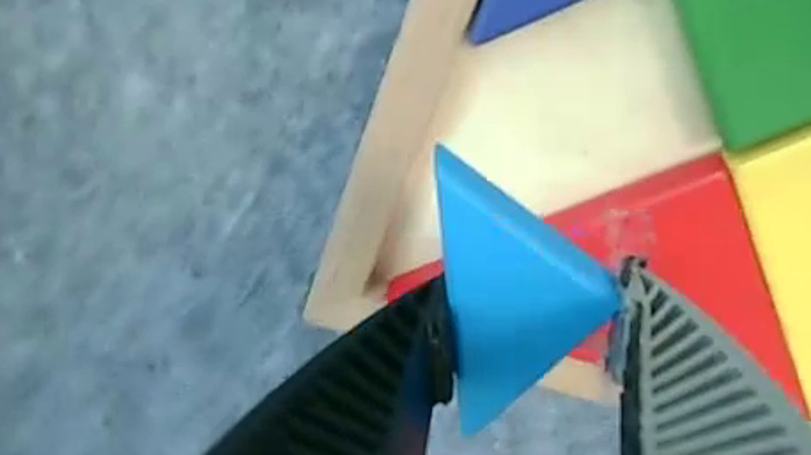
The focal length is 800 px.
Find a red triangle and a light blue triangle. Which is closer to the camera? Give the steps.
Red triangle: at (700, 261), depth ~ 15.1 cm
Light blue triangle: at (510, 285), depth ~ 11.5 cm
Compare the depths: 11.5 < 15.1
Closer to the camera: light blue triangle
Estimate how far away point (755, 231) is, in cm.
14.8
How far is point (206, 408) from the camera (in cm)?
17.6
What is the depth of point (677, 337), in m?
0.108
